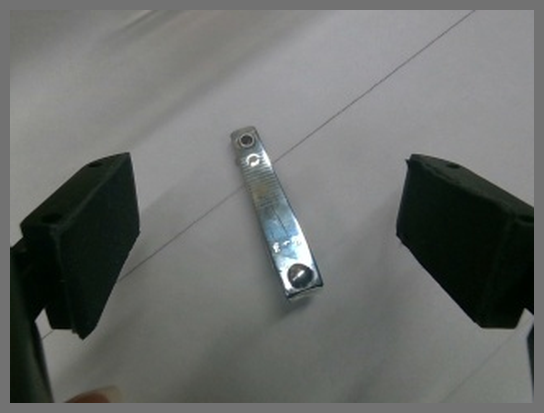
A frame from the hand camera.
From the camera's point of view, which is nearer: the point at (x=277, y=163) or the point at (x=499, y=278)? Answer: The point at (x=499, y=278)
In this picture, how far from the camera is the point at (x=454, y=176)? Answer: 0.088 m
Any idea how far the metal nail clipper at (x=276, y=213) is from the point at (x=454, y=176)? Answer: 0.050 m
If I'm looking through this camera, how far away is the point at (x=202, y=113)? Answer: 0.122 m
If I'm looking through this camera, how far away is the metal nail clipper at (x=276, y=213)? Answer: 0.113 m
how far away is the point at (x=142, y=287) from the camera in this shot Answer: 0.110 m
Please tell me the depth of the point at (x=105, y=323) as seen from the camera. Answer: 0.107 m
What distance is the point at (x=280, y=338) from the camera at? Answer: 0.113 m
